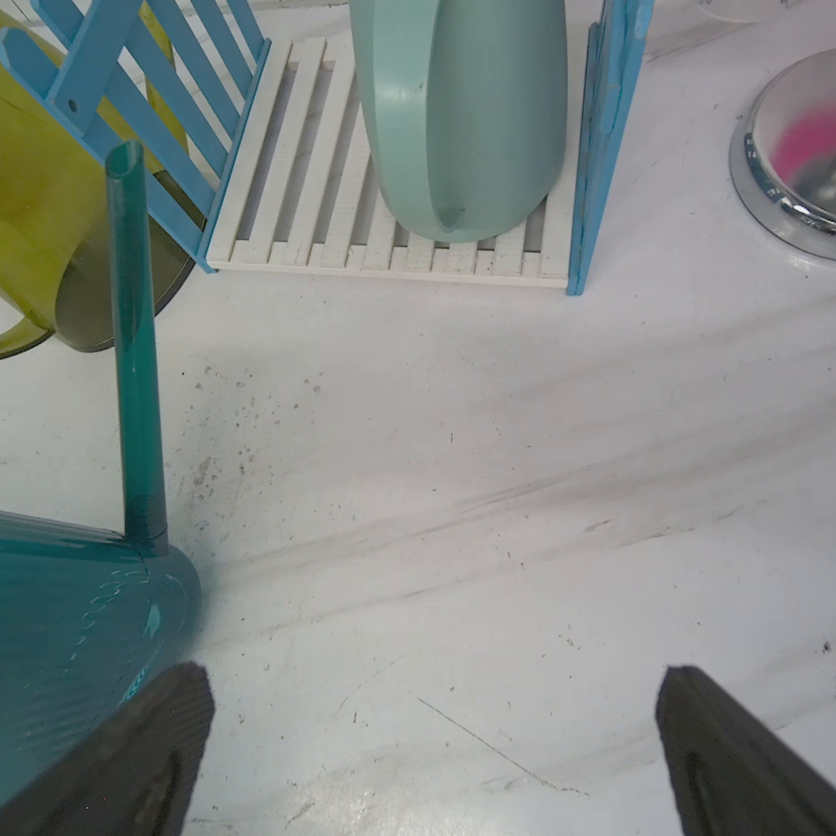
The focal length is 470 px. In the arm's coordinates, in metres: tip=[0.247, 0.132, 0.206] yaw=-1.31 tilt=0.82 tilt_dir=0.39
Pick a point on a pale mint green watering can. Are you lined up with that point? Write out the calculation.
Pale mint green watering can: at (460, 65)
Spot straight below the gripper: (489, 635)
Offset right in the image ≈ 0.001 m
Offset up in the image ≈ 0.230 m
Image right, in the arm's axes = (cos(yaw), sin(yaw)) = (cos(-1.31), sin(-1.31)) = (0.258, -0.966)
Image up, in the arm's axes = (-sin(yaw), cos(yaw)) = (0.966, 0.258)
Move = offset right * image right + offset up * image up = 0.001 * (0.258, -0.966) + 0.230 * (0.966, 0.258) = (0.222, 0.058) m
Goal = tip + move = (0.247, 0.132) + (0.222, 0.058) = (0.469, 0.190) m
Length of the move = sqrt(0.222^2 + 0.058^2) = 0.229 m
Lined up (within 0.02 m)? 0.229 >= 0.02, so no
